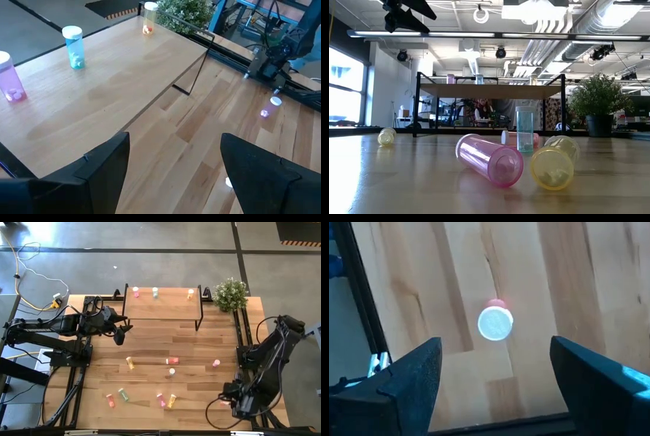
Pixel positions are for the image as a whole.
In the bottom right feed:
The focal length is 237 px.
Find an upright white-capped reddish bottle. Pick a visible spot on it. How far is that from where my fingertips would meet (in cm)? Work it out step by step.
Where the fingertips would meet: pixel (500, 346), depth ≈ 10.9 cm
Upright white-capped reddish bottle: pixel (495, 323), depth ≈ 18.2 cm
Forward = object depth - fingertip depth = 18.2 - 10.9 = 7.3 cm
Right of the fingertips ≈ 0.3 cm
Down from the fingertips ≈ -0.5 cm
Distance = √(forward² + right² + down²) = √(7.3² + 0.3² + (-0.5)²) = 7.3 cm
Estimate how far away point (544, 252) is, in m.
0.23
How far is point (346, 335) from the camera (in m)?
1.19
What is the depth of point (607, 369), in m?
0.07
